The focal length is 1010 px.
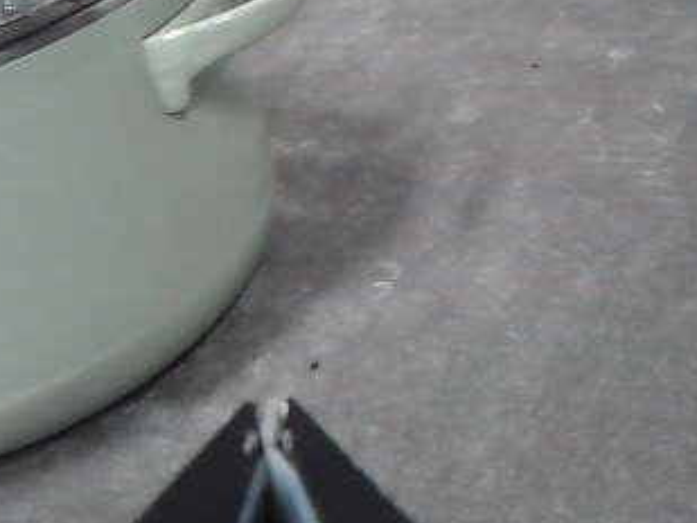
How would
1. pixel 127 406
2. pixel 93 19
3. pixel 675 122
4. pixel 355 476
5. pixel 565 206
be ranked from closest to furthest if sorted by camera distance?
pixel 355 476
pixel 93 19
pixel 127 406
pixel 565 206
pixel 675 122

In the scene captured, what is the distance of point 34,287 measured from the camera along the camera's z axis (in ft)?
0.944

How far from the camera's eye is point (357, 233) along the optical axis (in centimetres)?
41.8

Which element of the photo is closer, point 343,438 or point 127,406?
point 343,438

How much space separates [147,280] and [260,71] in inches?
11.70

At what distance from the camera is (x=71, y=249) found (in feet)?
0.954

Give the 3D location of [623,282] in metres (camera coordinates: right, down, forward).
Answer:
(0.095, 0.007, 0.361)

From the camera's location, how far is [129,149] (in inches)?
11.68

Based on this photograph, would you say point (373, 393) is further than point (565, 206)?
No

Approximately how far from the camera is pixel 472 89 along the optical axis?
20.28 inches

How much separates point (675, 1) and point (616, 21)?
3.6cm

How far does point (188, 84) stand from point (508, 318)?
137 mm

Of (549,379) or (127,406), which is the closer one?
(549,379)

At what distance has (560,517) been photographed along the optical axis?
11.06 inches

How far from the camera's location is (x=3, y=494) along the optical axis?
32.1 centimetres

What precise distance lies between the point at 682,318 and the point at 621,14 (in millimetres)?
268

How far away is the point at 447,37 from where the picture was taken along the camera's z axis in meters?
0.575

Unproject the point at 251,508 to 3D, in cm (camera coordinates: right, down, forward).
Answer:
(-1.0, 2.6, 10.5)

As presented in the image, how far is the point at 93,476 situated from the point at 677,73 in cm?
32.6

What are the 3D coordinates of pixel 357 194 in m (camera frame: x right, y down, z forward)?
(0.004, -0.029, 0.443)

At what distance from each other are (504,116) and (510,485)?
0.762 ft

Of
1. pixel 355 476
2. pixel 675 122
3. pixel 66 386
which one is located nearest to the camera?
pixel 355 476

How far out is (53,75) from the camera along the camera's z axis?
0.273m
